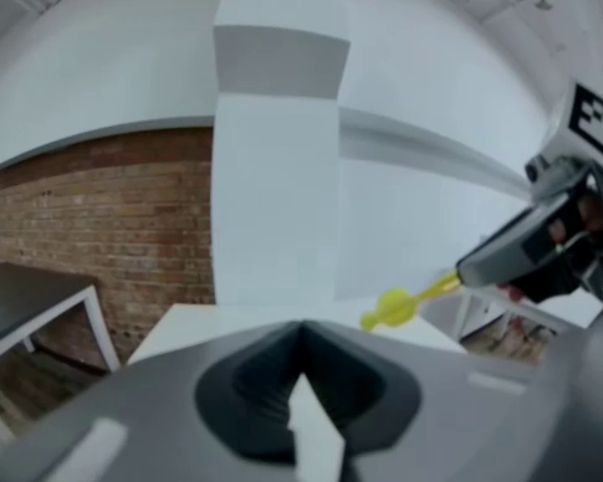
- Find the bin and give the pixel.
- This photo doesn't show any bin.
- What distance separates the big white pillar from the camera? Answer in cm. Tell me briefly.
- Close to 53cm.
